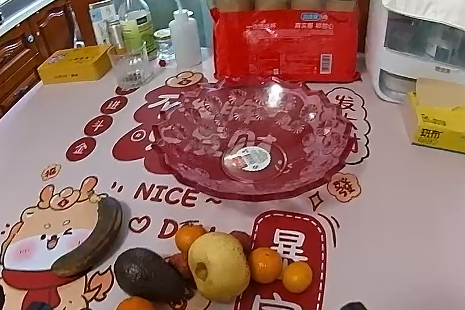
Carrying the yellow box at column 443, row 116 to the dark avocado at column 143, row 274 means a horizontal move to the left in the frame.
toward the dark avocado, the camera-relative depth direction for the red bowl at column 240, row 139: closer
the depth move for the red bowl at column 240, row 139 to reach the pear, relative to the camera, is closer
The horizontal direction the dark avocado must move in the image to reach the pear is right.
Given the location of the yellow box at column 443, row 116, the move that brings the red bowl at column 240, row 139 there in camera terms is 33.6 centimetres right, 4.2 centimetres up and 9.2 centimetres back.
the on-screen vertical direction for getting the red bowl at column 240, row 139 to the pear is down
